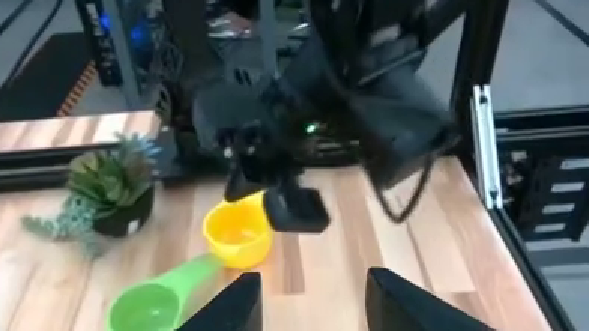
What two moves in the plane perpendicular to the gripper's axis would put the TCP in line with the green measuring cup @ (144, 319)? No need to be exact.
Go 13 cm to the left and 22 cm down.

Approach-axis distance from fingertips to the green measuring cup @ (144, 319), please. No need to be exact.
Roughly 32 cm ahead of the tips.

